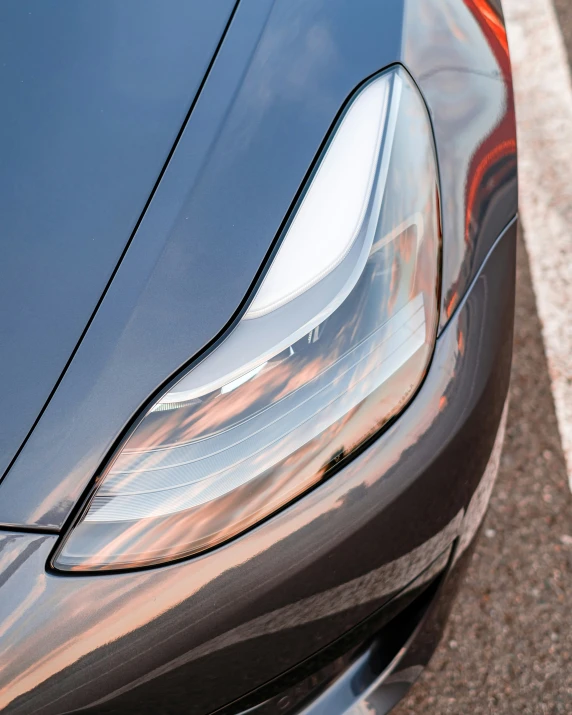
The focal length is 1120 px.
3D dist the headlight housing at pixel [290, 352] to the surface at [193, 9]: 1.5 feet
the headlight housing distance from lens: 4.0 feet
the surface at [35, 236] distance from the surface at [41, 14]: 1.0 feet
